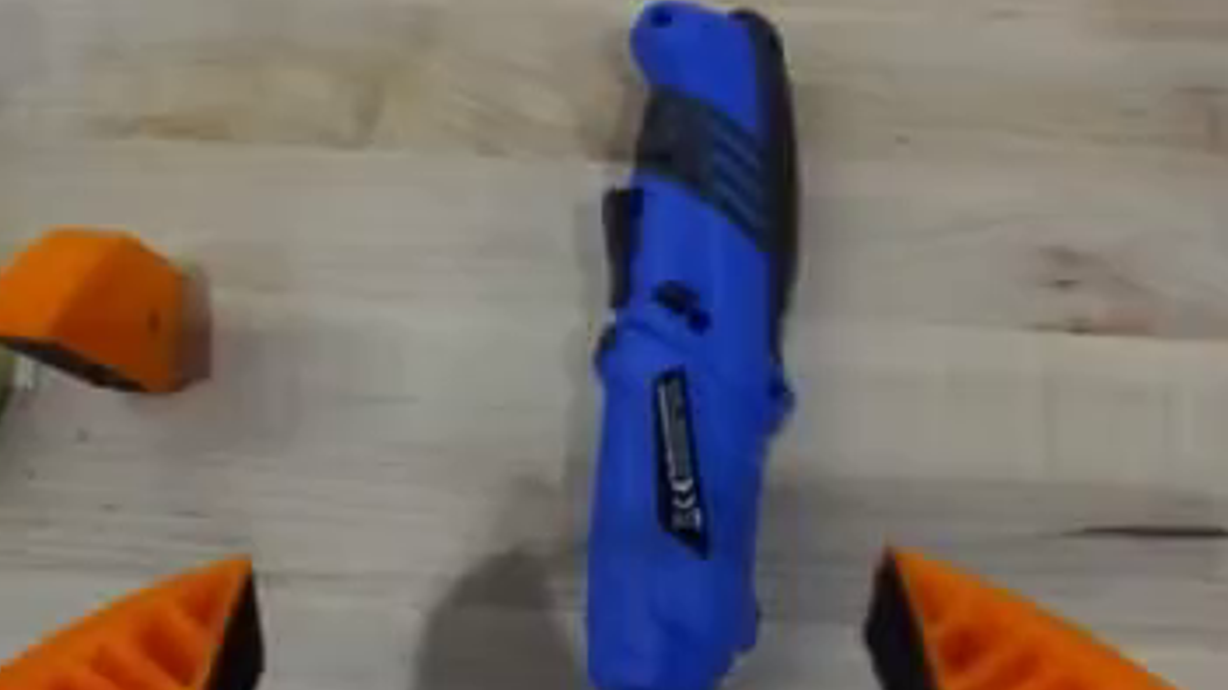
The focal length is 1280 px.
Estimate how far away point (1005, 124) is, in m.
0.391
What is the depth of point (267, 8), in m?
0.400
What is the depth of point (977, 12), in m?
0.393
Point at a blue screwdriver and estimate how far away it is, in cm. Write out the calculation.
Position in the image: (697, 225)
Endpoints: (608, 402), (790, 409)
Size in the image = sqrt((790 - 608)^2 + (409 - 402)^2) = 182 px
Physical size ≈ 5.2 cm
Depth = focal length * physical size / size in the image = 1280 * 5.2 / 182 = 36.6 cm
